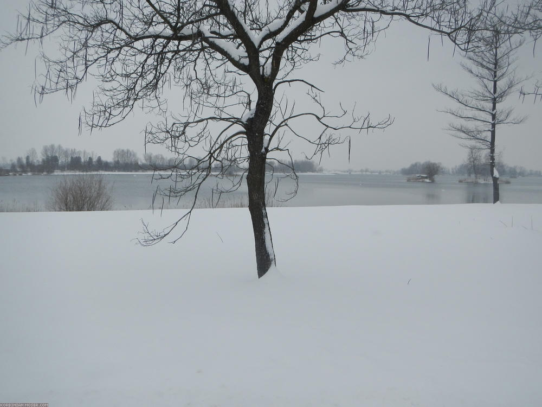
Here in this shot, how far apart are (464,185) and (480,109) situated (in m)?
34.3

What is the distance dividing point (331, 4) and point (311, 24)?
1.08 ft

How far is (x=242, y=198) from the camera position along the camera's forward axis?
63.8 ft

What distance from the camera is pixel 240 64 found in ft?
14.4

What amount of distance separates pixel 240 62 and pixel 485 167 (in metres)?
18.3

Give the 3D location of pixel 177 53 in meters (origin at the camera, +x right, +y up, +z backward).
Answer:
(-1.20, 1.92, -4.24)

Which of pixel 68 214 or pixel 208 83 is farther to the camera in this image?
pixel 68 214

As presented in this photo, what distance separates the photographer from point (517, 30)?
16.7 feet

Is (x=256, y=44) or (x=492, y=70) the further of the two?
(x=492, y=70)

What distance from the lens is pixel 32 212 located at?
35.2 feet

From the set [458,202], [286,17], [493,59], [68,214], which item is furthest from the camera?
[458,202]

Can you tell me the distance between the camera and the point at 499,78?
1561cm

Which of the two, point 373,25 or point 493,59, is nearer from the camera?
point 373,25

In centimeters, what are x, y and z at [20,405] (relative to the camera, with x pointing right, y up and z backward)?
(-162, -130, -214)

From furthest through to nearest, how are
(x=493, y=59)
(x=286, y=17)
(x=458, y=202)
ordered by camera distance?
(x=458, y=202) > (x=493, y=59) > (x=286, y=17)

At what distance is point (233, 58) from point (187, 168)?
1569 mm

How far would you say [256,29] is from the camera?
214 inches

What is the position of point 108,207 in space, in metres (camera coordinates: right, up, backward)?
(-8.06, -0.17, -16.42)

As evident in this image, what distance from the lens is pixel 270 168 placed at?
198 inches

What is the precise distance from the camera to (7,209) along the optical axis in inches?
557

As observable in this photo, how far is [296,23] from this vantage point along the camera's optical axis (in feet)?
13.9

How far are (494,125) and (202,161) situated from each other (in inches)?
655

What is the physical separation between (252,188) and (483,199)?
84.7 ft
